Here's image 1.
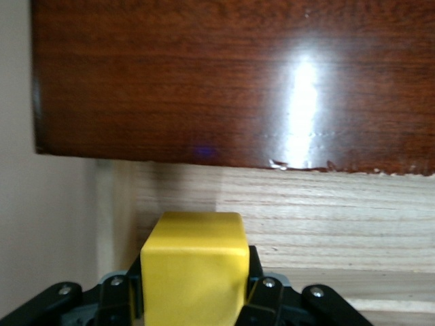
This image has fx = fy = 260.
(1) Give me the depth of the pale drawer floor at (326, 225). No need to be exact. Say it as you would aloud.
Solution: Twenty-two centimetres.
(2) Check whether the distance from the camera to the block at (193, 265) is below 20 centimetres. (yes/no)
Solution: Yes.
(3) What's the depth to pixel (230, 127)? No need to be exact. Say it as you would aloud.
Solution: Twelve centimetres.
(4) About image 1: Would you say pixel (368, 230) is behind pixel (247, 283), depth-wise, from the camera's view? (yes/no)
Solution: Yes.
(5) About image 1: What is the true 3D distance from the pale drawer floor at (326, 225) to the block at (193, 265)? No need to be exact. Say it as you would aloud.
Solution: Fourteen centimetres.
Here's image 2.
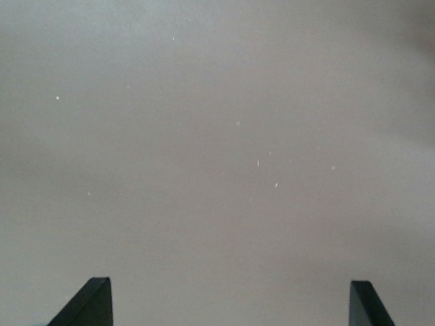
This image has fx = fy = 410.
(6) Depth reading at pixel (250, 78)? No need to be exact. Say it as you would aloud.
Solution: Fifty-seven centimetres.
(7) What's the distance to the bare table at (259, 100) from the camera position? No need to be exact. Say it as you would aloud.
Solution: Fifty-seven centimetres.
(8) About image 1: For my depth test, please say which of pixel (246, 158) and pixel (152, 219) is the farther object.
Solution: Pixel (152, 219).
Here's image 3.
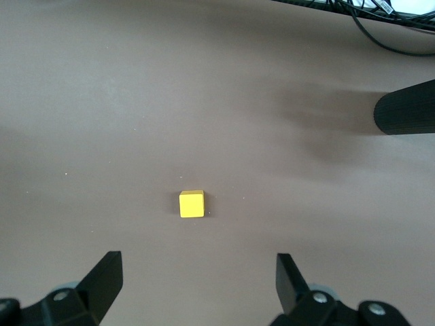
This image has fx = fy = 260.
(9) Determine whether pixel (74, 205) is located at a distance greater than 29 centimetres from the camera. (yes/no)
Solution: Yes.
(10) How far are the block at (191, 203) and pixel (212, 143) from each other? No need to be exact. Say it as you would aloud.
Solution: Fourteen centimetres.
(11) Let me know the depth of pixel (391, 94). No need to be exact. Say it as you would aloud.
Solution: Fifty-five centimetres.
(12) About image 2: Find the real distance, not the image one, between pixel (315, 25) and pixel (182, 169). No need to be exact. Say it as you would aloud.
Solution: Twenty-eight centimetres.
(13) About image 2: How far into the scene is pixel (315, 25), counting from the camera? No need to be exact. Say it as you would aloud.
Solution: Fifty-five centimetres.
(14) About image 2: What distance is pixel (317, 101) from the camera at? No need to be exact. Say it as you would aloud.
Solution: Fifty-six centimetres.
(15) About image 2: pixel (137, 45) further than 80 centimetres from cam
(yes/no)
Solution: No.
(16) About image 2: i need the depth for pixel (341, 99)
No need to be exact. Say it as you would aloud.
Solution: Fifty-six centimetres.
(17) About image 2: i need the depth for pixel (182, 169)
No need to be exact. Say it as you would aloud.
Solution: Sixty-one centimetres.
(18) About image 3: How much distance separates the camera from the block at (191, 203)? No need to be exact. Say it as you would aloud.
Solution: Fifty-six centimetres.
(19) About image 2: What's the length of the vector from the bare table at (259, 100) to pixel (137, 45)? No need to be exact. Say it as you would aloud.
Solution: Nineteen centimetres.
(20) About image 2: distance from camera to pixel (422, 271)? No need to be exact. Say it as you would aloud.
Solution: Fifty-eight centimetres.
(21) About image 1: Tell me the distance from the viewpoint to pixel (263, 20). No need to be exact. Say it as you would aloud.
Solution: Eleven centimetres.
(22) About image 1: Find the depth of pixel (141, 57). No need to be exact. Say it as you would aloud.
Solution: Eleven centimetres.
